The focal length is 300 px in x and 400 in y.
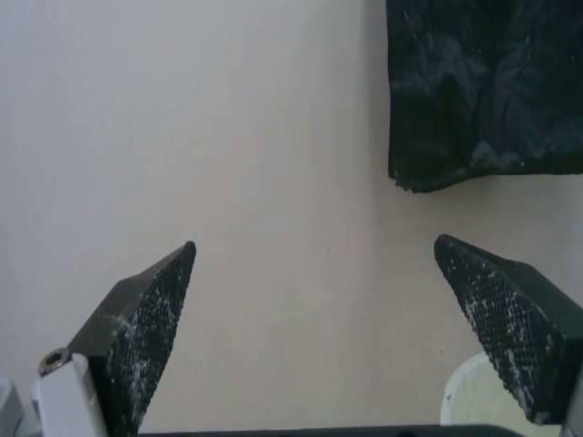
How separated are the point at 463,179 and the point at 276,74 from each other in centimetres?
30.0

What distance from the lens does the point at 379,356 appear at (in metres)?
0.549

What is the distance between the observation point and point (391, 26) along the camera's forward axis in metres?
0.377

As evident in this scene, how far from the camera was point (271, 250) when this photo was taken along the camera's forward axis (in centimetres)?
52.3

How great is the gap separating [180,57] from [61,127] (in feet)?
0.776

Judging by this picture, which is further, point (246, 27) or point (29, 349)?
point (29, 349)

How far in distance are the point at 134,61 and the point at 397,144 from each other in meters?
0.414

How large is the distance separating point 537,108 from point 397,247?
0.768ft

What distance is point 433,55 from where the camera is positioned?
387 millimetres

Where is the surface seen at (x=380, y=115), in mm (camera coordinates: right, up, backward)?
(139, 124, -458)

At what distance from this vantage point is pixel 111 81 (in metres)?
0.477

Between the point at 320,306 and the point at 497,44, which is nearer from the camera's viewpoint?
the point at 497,44

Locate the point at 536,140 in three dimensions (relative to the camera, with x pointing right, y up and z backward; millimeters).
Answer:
(319, 80, -380)

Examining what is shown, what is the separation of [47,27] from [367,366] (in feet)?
2.270

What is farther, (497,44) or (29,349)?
(29,349)

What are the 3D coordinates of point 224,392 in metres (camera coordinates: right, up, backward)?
(-0.133, -0.258, -0.598)

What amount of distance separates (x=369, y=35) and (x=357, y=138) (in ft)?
0.368

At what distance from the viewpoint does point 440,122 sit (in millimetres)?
410

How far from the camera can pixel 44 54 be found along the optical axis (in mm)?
476

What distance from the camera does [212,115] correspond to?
476 mm

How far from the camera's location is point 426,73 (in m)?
0.391
